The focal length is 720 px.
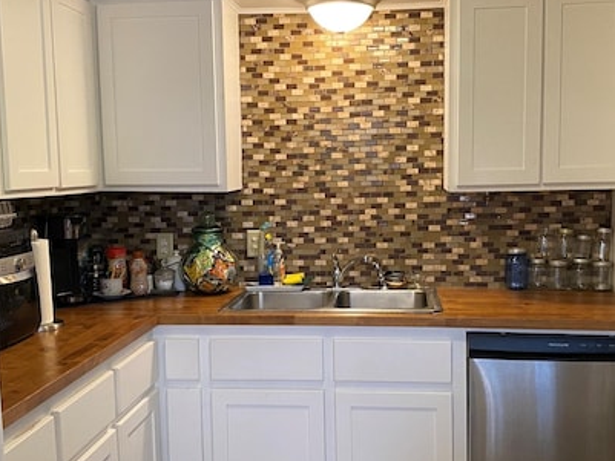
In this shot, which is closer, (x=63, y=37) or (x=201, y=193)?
(x=63, y=37)

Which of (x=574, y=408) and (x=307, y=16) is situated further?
(x=307, y=16)

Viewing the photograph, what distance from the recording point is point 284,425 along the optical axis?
259 centimetres

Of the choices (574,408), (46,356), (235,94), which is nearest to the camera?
(46,356)

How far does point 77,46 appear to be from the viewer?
2658 millimetres

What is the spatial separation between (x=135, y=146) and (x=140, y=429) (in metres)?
1.10

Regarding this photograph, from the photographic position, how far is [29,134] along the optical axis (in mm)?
2266

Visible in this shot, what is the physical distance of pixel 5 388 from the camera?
1731 millimetres

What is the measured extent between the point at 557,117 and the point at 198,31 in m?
1.39

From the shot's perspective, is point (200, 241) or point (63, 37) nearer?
point (63, 37)

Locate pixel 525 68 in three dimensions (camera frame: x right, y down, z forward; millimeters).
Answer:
(802, -597, 2665)

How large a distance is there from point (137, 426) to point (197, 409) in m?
0.28

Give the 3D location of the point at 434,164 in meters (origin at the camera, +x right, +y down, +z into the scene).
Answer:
(0.54, -0.28, 3.07)

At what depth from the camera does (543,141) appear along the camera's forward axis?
2.68m

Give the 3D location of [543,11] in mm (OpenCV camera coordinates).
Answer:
(859, -796, 2639)

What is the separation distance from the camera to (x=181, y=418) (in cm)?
262

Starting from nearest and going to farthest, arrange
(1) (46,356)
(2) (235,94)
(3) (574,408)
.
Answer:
(1) (46,356), (3) (574,408), (2) (235,94)

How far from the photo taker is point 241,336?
8.43 feet

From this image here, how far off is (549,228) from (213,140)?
1433 millimetres

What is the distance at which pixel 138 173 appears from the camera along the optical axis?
2.85 m

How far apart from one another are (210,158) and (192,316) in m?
0.64

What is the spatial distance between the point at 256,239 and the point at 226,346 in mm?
695

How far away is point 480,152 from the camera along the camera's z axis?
2723mm
